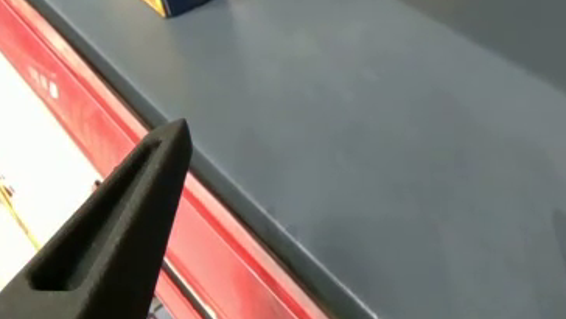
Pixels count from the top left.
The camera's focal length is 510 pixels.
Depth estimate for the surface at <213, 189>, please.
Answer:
Somewhere near 18.5 centimetres.
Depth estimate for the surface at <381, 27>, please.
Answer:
Somewhere near 23.0 centimetres.
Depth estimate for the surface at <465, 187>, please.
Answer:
Somewhere near 16.8 centimetres.
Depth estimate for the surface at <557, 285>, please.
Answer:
Somewhere near 14.2 centimetres.
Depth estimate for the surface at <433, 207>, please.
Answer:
Somewhere near 16.5 centimetres.
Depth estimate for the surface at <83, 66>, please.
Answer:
Somewhere near 22.3 centimetres.
